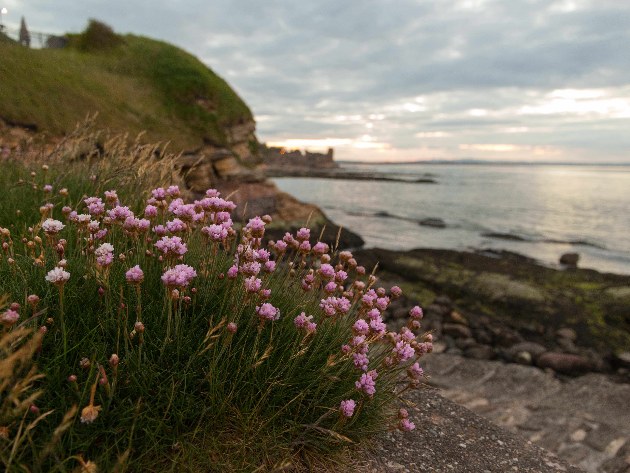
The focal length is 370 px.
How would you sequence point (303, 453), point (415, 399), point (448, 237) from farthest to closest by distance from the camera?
point (448, 237) → point (415, 399) → point (303, 453)

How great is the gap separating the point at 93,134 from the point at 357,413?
21.9 ft

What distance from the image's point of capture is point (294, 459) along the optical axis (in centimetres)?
230

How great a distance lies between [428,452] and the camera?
8.99 ft

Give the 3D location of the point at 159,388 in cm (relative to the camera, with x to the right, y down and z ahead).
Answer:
(-86, 84, 202)

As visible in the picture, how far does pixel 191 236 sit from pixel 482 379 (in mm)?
7026

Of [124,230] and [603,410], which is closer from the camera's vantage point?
[124,230]

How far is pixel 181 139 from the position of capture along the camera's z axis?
61.5 ft

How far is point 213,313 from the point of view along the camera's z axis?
2.55m

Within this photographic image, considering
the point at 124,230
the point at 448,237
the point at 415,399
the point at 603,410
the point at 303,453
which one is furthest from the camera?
the point at 448,237

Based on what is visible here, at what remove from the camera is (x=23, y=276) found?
208 centimetres

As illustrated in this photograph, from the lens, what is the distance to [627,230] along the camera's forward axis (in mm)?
30040

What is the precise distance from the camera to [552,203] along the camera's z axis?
4696 cm

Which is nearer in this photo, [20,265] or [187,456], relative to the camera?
[187,456]

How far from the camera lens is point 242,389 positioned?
7.54ft

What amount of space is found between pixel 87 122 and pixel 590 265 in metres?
23.6

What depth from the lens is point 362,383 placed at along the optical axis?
7.75ft

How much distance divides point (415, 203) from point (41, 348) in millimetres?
44947

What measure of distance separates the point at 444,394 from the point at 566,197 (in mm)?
61036

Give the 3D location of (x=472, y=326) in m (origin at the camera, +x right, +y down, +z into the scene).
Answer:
(4.56, 2.60, 10.83)

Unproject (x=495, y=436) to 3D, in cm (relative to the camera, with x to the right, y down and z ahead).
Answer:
(153, 169, 317)

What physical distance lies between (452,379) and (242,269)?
678 cm

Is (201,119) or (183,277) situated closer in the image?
(183,277)
